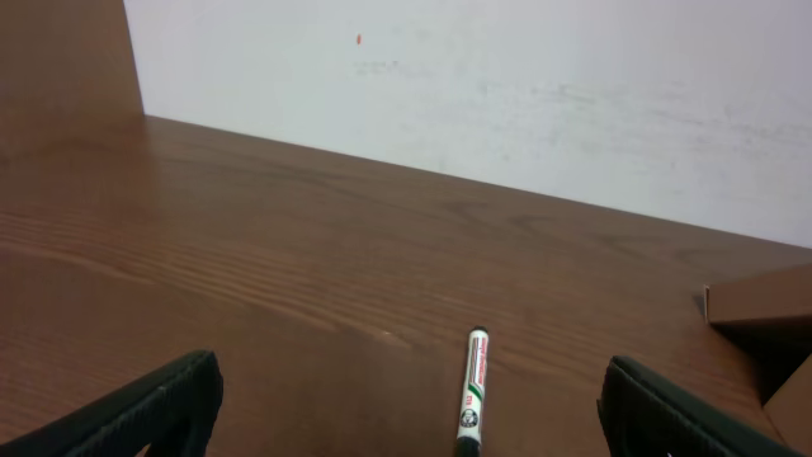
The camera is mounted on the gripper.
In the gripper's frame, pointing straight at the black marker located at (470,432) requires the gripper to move down.
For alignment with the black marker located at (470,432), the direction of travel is right.
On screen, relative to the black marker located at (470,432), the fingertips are higher.
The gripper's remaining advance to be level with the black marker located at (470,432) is 10 cm.
